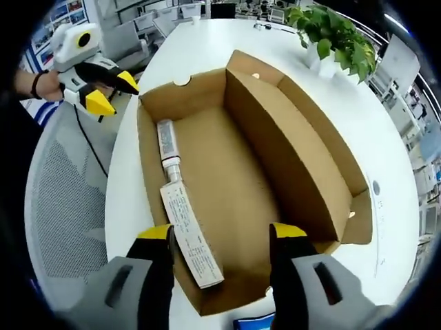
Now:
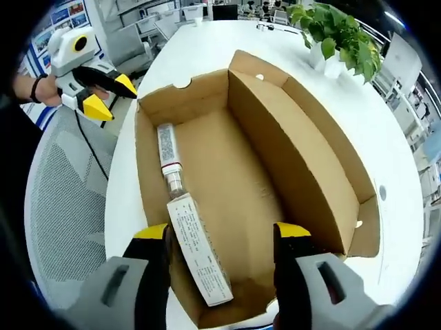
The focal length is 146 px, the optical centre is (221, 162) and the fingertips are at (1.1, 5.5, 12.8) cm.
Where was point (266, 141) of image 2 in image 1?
[261, 138]
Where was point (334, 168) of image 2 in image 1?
[327, 164]
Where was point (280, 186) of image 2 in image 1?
[275, 180]
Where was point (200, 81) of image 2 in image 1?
[199, 79]
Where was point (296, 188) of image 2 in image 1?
[291, 182]
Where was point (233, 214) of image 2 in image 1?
[229, 205]
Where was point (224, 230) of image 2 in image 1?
[219, 220]
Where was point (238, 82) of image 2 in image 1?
[235, 81]
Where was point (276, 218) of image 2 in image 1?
[270, 210]
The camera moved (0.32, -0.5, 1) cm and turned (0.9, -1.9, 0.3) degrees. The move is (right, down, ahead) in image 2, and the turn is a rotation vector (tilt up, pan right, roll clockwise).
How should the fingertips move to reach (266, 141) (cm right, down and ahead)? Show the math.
Match in image 1: (261, 138)
Lens distortion: small
Corrected for the turn = (261, 138) rotated by (-0.9, 1.9, -0.3) degrees = (266, 140)
Parallax in y = 140 - 141 = -1 px, too small to triangulate
Estimated depth ~ 18.5 cm
Right of the camera ~ 6.0 cm
Down from the camera ~ -2.8 cm
From the fingertips = (right, down, depth) - fingertips = (6.0, -2.8, 18.5) - (1.1, 5.5, 12.8) = (4.9, -8.3, 5.7) cm
Between the fingers? no
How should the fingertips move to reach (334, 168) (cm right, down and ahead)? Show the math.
Match in image 1: (327, 164)
Lens distortion: too large to triangulate
Estimated depth ~ 15.9 cm
Right of the camera ~ 16.0 cm
Down from the camera ~ 0.9 cm
From the fingertips = (right, down, depth) - fingertips = (16.0, 0.9, 15.9) - (1.1, 5.5, 12.8) = (14.9, -4.6, 3.1) cm
Between the fingers? no
